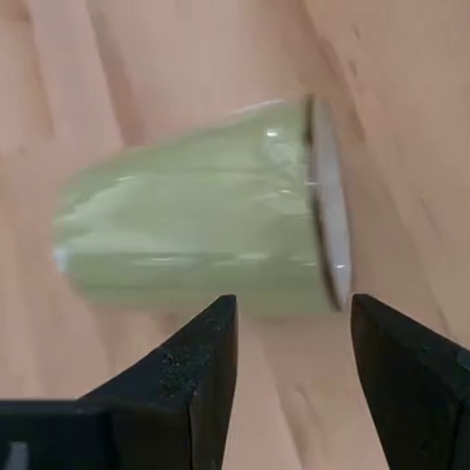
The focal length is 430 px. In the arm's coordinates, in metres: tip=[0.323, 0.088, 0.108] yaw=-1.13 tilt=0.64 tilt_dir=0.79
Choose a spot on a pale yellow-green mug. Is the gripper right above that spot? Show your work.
Pale yellow-green mug: pixel (200, 219)
Where the gripper would land: (325, 320)
Offset right in the image ≈ -0.042 m
Offset up in the image ≈ 0.036 m
Image right, in the arm's axes = (cos(yaw), sin(yaw)) = (cos(-1.13), sin(-1.13)) = (0.427, -0.904)
Image up, in the arm's axes = (-sin(yaw), cos(yaw)) = (0.904, 0.427)
Move = offset right * image right + offset up * image up = -0.042 * (0.427, -0.904) + 0.036 * (0.904, 0.427) = (0.015, 0.053) m
Goal = tip + move = (0.323, 0.088) + (0.015, 0.053) = (0.338, 0.141) m
Distance to move = sqrt(0.015^2 + 0.053^2) = 0.055 m
Lined up (within 0.02 m)? 0.055 >= 0.02, so no
